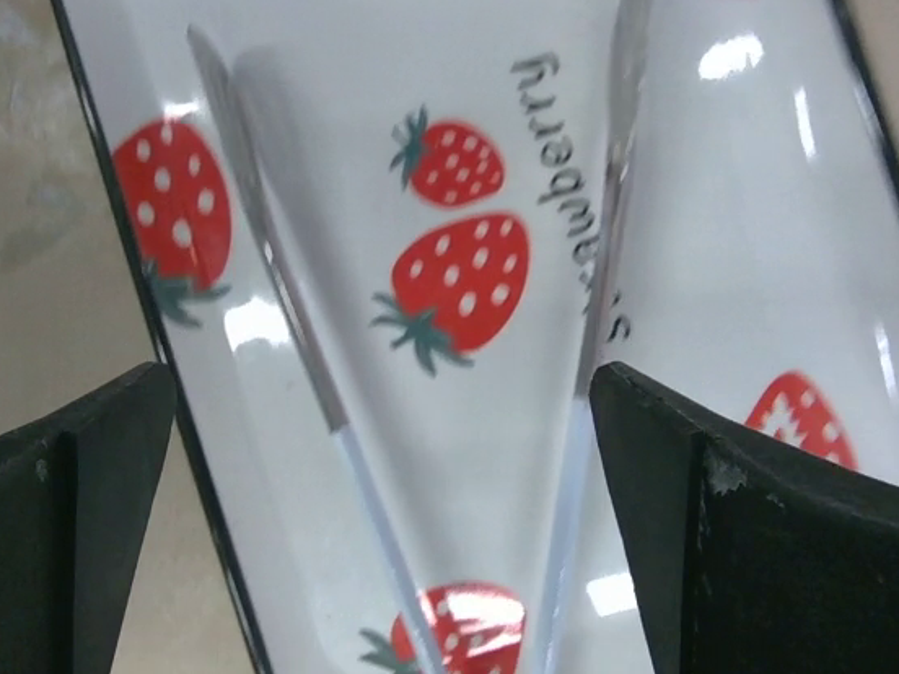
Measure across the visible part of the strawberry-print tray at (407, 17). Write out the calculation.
True size ≈ 26.9 cm
Opposite edges: (157, 335), (879, 110)
Size in the image = √((879 - 157)² + (335 - 110)²) = 756 px
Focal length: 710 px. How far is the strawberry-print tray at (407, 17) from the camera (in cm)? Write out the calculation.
Depth = focal length · true size / size in the image = 710 · 26.9 / 756 = 25.3 cm
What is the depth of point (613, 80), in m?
0.25
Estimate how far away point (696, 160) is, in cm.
25.1
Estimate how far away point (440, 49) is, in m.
0.26
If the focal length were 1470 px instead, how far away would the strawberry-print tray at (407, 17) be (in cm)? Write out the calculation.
Depth = focal length · true size / size in the image = 1470 · 26.9 / 756 = 52.3 cm
